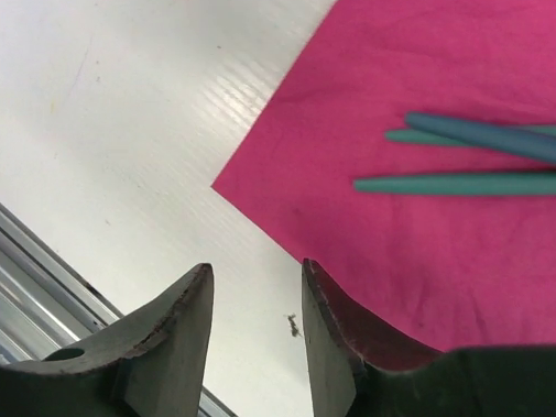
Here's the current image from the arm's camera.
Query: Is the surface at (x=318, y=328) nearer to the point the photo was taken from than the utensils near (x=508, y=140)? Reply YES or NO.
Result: YES
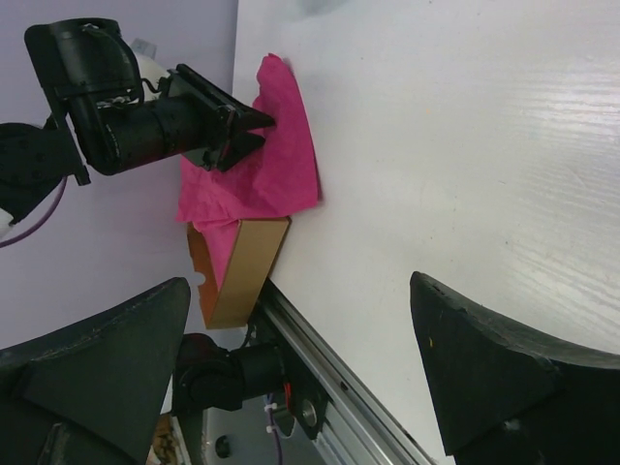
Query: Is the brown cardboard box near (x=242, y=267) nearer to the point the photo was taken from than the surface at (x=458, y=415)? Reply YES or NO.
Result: NO
